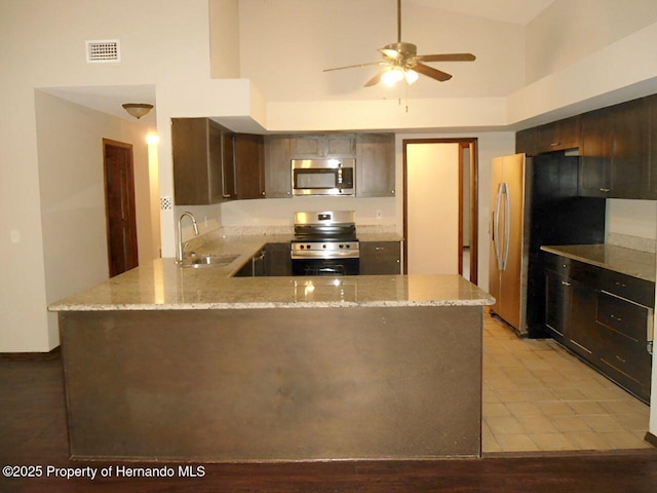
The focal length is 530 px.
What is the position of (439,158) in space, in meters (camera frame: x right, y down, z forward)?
(1.61, -1.27, 7.65)

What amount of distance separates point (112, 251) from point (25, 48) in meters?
2.62

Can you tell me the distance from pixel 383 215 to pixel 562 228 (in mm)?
2143

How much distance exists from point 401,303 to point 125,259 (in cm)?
475

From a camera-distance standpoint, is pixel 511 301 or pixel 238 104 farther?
pixel 511 301

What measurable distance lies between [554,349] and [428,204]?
129 inches

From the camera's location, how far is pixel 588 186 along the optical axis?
14.8ft

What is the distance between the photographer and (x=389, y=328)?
2773 millimetres

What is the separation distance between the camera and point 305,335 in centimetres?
279

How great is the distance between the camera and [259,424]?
9.36ft

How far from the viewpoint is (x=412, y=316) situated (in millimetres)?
2766

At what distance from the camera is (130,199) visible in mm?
6594

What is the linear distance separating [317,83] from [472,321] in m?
4.19

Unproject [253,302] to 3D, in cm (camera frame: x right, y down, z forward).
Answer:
(-39, 29, 271)

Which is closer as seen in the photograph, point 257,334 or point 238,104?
point 257,334

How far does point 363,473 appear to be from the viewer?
2744 millimetres

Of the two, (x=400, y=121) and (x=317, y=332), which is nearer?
(x=317, y=332)

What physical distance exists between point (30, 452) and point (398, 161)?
15.6 feet

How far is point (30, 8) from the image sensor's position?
4.11m

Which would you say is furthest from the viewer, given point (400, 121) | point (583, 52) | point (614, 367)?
point (400, 121)

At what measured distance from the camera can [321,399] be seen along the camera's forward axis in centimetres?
283

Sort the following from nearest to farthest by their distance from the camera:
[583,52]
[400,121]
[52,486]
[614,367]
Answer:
[52,486]
[614,367]
[583,52]
[400,121]

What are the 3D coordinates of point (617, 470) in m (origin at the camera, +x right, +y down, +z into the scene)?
(1.51, 1.17, 2.78)
